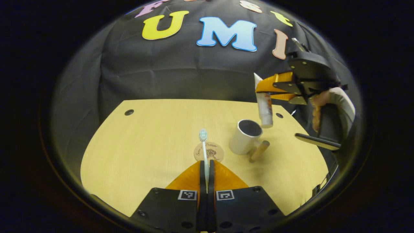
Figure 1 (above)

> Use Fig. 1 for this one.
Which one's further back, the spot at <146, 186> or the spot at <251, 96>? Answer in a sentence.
The farther one is the spot at <251, 96>.
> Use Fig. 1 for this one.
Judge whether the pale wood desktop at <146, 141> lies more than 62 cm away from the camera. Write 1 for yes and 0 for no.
0
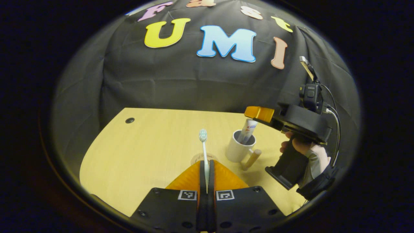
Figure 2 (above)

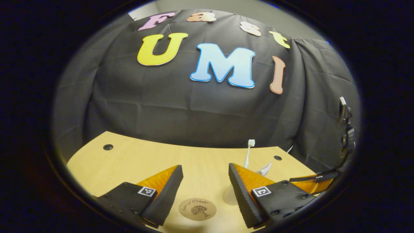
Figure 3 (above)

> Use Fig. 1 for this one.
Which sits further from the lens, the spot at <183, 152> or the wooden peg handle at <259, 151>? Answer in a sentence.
It's the spot at <183, 152>.
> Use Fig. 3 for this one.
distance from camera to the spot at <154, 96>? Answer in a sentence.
The depth is 50.7 cm.
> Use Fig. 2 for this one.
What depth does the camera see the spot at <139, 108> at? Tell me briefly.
59.4 cm or so.
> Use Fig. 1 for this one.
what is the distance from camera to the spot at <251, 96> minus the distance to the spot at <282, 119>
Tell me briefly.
Around 19.2 cm deeper.
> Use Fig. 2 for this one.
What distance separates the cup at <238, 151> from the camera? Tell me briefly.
29.7 cm, roughly.
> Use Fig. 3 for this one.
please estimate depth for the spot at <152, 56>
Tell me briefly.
Somewhere near 44.4 cm.
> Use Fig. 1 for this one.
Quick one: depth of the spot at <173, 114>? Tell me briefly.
Approximately 47.9 cm.
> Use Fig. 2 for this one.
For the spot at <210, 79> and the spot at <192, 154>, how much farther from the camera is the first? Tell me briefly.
by 25.8 cm
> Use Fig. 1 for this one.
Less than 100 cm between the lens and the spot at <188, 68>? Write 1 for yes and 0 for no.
1
